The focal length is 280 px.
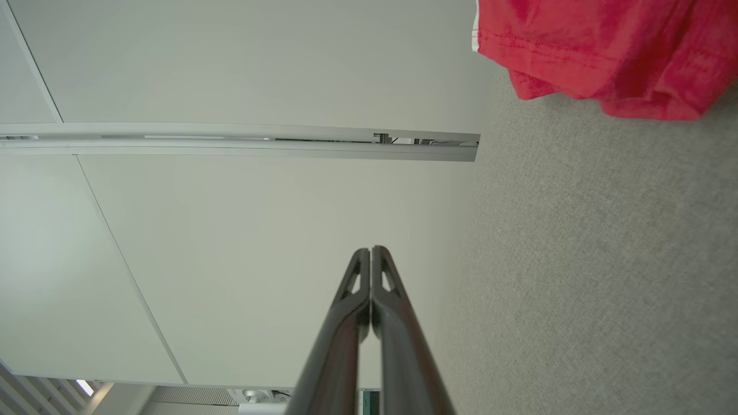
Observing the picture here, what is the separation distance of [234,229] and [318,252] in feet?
0.789

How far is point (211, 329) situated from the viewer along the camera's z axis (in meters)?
0.940

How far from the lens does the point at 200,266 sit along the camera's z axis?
0.838 meters

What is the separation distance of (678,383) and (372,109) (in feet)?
2.194

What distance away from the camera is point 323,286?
2.884 ft

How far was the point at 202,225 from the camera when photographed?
0.785m

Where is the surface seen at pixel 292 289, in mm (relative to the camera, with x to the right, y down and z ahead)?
(-241, 183, 880)

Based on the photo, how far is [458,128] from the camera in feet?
2.225

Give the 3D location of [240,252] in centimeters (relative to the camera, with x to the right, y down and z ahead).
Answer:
(-37.7, 6.5, 82.3)

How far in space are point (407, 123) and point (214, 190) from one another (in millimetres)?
527

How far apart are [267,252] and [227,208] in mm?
163

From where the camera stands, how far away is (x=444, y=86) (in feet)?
2.093

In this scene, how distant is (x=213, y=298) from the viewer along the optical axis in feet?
2.921

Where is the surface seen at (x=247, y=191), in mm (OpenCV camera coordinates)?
(-325, -103, 748)

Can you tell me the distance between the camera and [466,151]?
0.702 metres

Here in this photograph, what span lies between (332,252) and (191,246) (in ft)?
1.334

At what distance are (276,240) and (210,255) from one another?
203mm

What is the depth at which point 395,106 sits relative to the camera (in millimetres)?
665
